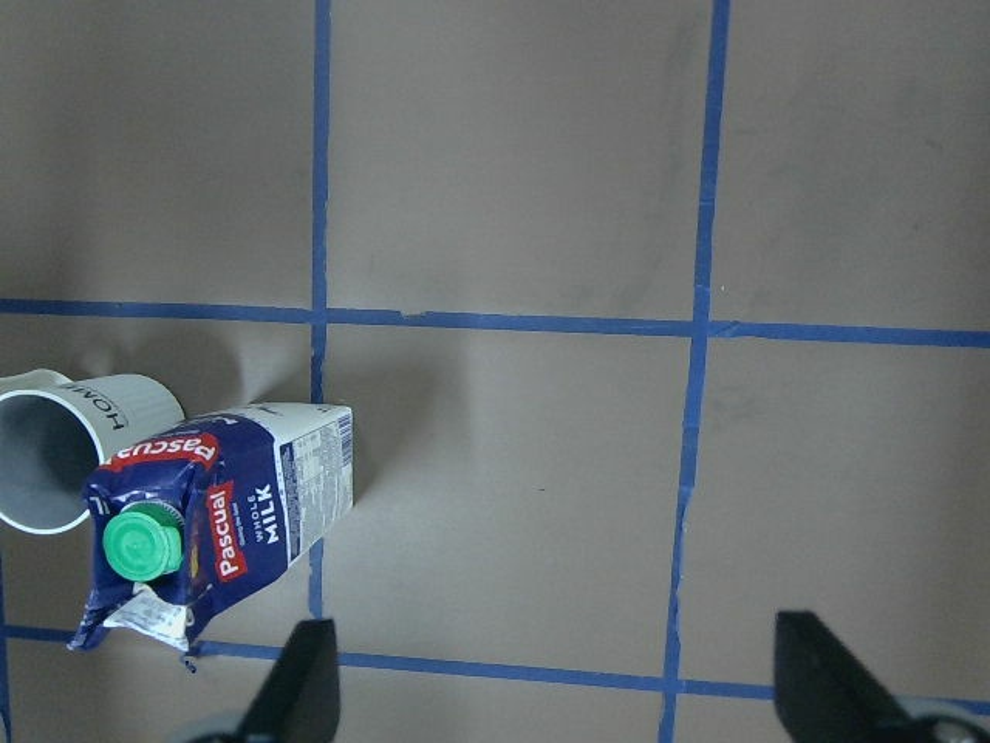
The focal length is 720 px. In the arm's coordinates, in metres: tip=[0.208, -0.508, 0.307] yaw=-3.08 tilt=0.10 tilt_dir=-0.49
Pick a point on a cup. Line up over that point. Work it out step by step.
Cup: at (64, 426)
Spot straight below the gripper: (561, 432)
Offset right in the image ≈ -0.323 m
Offset up in the image ≈ 0.011 m
Image right, in the arm's axes = (cos(yaw), sin(yaw)) = (cos(-3.08), sin(-3.08)) = (-0.998, -0.062)
Image up, in the arm's axes = (-sin(yaw), cos(yaw)) = (0.062, -0.998)
Move = offset right × image right + offset up × image up = -0.323 × (-0.998, -0.062) + 0.011 × (0.062, -0.998) = (0.323, 0.009) m
Goal = tip + move = (0.208, -0.508) + (0.323, 0.009) = (0.531, -0.499) m
Length of the move = √(0.323² + 0.009²) = 0.323 m
Lined up to begin with (within 0.02 m)? 0.323 ≥ 0.02, so no
